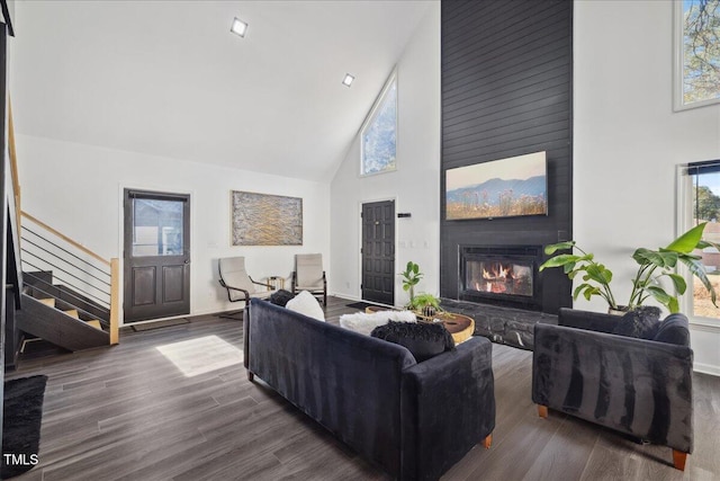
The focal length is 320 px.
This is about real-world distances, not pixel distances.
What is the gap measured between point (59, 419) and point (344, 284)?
524 centimetres

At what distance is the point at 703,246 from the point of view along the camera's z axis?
299 centimetres

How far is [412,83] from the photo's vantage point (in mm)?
5973

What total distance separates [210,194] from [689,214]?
6603mm

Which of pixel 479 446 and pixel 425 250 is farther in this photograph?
pixel 425 250

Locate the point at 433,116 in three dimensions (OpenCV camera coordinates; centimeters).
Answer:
(130, -218, 566)

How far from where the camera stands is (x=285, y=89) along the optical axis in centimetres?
525

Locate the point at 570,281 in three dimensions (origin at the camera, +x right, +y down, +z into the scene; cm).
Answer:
(276, 53, 421)

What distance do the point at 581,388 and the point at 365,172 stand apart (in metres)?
5.47

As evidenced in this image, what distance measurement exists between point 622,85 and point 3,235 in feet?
18.9

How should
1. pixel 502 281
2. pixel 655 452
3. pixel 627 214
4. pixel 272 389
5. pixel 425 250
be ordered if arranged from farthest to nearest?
pixel 425 250 > pixel 502 281 > pixel 627 214 > pixel 272 389 > pixel 655 452

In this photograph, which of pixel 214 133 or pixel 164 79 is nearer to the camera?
pixel 164 79

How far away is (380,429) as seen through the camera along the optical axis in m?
1.73

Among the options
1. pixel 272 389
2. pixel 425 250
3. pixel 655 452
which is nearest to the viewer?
pixel 655 452

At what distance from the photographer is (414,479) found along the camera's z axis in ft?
5.21

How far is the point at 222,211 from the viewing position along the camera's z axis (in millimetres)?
5902

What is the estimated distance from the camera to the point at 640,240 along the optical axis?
3648 millimetres

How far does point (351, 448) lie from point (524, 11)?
582 cm

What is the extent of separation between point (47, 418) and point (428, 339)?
9.34 feet

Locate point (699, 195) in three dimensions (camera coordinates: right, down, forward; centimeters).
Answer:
(352, -47, 334)

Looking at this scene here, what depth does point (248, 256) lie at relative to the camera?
246 inches

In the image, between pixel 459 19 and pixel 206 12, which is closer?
pixel 206 12

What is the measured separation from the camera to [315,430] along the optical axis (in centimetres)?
226
